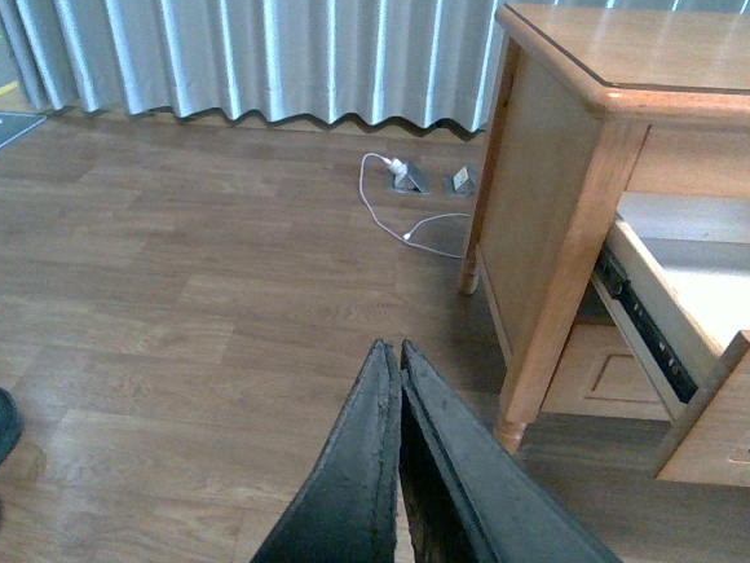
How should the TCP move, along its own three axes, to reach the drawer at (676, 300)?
Right by 25.2 cm, down by 15.3 cm, forward by 24.5 cm
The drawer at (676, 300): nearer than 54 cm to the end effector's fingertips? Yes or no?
Yes
